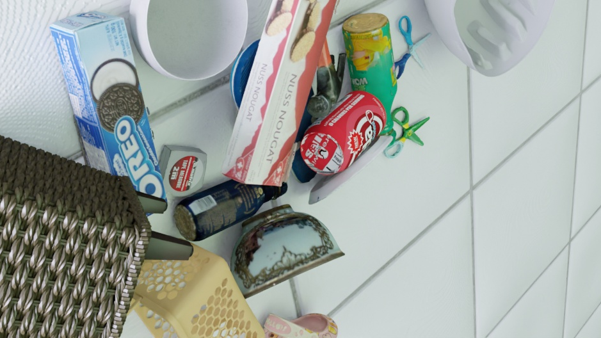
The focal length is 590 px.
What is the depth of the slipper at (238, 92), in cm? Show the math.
Edge pixels: (230, 73), (316, 174)
Physical size parallel to the image plane ≈ 17.5 cm
Size in pixels = √((316 − 230)² + (174 − 73)²) = 133 px
Distance = focal length × physical size ÷ size in pixels = 590 × 17.5 ÷ 133 = 77.6 cm
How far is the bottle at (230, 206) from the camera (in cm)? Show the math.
Edge pixels: (179, 233), (285, 182)
Physical size parallel to the image plane ≈ 15.3 cm
Size in pixels = √((285 − 179)² + (233 − 182)²) = 118 px
Distance = focal length × physical size ÷ size in pixels = 590 × 15.3 ÷ 118 = 76.5 cm
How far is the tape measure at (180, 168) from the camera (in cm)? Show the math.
Edge pixels: (183, 145), (183, 197)
Physical size parallel to the image plane ≈ 6.3 cm
Size in pixels = 197 − 145 = 52 px
Distance = focal length × physical size ÷ size in pixels = 590 × 6.3 ÷ 52 = 71.5 cm
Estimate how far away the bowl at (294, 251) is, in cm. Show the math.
Edge pixels: (231, 270), (327, 228)
Physical size parallel to the image plane ≈ 14.4 cm
Size in pixels = √((327 − 231)² + (270 − 228)²) = 105 px
Distance = focal length × physical size ÷ size in pixels = 590 × 14.4 ÷ 105 = 80.9 cm
